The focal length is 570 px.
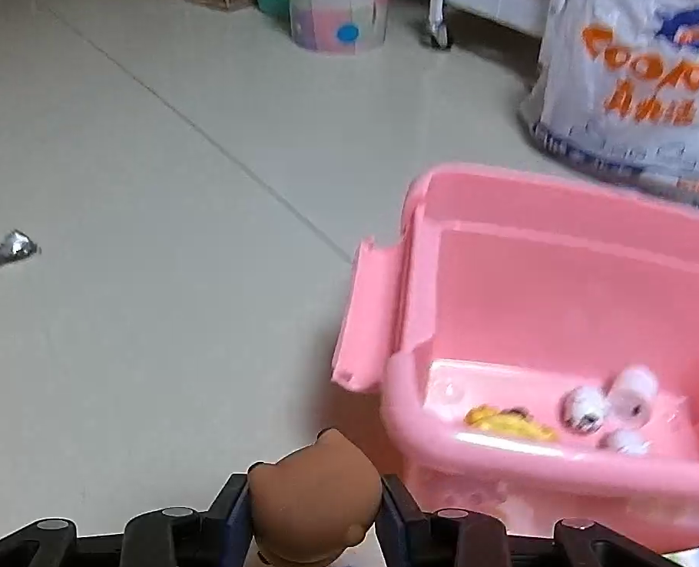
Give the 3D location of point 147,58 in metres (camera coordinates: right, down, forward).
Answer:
(-0.316, -0.371, 0.833)

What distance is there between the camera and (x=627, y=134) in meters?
0.56

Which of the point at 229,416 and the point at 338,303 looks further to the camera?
the point at 338,303

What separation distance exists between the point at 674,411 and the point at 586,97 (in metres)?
0.35

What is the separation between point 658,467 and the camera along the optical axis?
0.18 meters

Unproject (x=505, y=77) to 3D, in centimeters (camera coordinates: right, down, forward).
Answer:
(24.1, -32.1, 82.0)

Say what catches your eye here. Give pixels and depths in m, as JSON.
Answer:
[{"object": "brown bear-head keychain", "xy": [319, 495], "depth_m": 0.124}]

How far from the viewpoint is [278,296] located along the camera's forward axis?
17.93 inches

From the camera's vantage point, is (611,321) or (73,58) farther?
(73,58)

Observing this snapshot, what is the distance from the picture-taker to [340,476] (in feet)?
0.42

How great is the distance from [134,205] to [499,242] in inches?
14.57

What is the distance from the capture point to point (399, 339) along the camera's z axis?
0.24 metres

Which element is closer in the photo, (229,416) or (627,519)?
(627,519)

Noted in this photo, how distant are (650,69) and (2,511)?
0.69m

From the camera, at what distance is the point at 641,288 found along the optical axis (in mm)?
342

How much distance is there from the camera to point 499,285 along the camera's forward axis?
1.170 ft

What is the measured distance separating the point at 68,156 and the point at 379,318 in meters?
0.52

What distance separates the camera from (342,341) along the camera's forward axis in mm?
263
